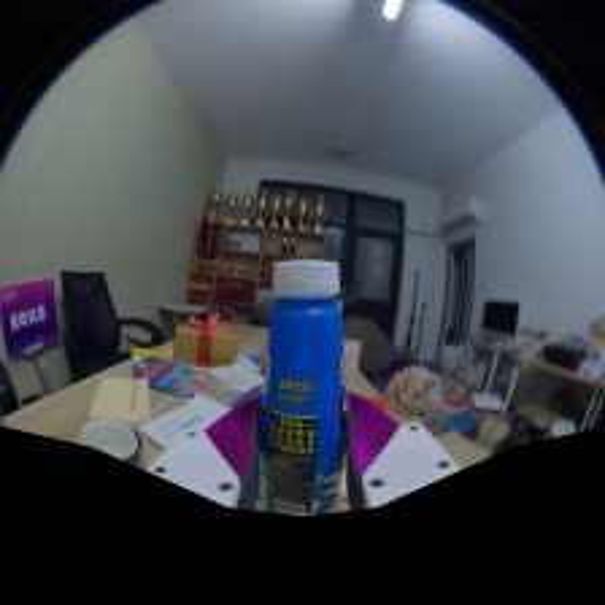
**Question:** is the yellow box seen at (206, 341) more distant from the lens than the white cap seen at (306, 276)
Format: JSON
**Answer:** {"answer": true}

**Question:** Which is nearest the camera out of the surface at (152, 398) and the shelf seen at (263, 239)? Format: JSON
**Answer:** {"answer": "surface at (152, 398)"}

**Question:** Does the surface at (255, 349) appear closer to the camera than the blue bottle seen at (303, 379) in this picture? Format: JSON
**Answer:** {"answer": false}

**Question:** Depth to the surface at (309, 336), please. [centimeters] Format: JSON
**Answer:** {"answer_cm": 9.6}

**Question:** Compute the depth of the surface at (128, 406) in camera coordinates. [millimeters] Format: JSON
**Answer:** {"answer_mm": 329}

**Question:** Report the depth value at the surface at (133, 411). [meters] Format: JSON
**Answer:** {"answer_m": 0.319}

